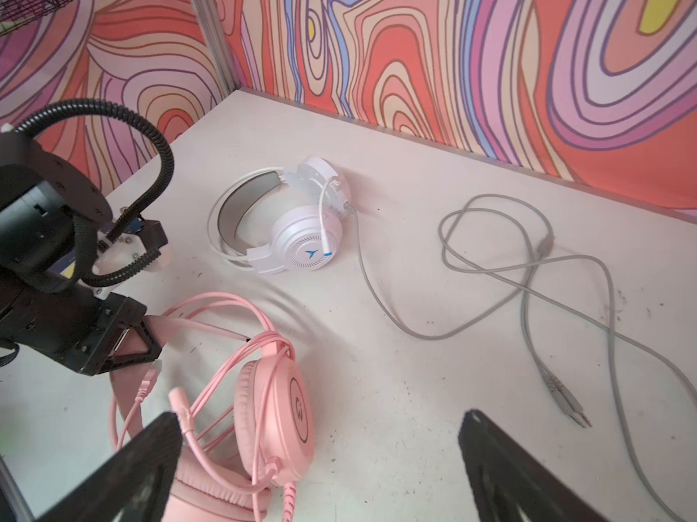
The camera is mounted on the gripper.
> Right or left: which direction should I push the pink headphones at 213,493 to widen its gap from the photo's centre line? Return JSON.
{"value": "left"}
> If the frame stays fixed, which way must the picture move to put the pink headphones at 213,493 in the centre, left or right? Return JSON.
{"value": "right"}
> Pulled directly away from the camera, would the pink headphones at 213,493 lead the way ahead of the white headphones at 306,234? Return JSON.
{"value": "no"}
